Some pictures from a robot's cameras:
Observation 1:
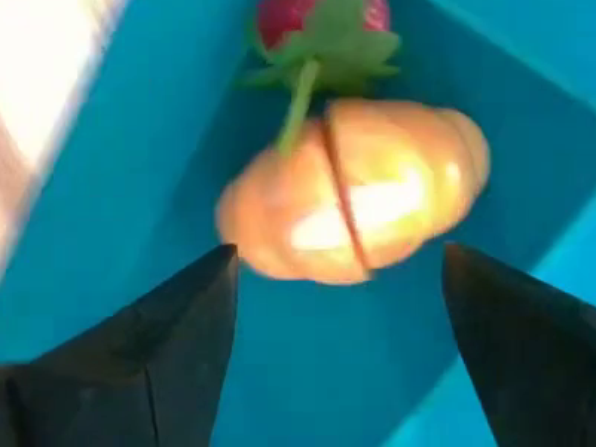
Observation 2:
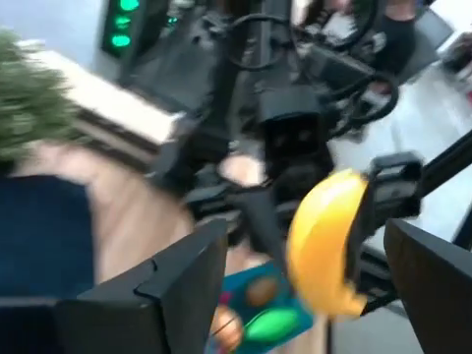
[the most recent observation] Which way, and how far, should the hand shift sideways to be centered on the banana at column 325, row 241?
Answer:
The lateral move that lines the hand up with the banana at column 325, row 241 is 0.3 in right.
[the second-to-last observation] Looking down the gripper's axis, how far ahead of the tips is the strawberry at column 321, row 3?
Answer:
The approach depth from the fingertips to the strawberry at column 321, row 3 is about 0.3 in.
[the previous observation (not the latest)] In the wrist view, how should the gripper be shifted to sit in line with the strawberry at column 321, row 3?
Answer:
Getting the TCP in line with the strawberry at column 321, row 3 takes 0.3 in left and 2.2 in up.
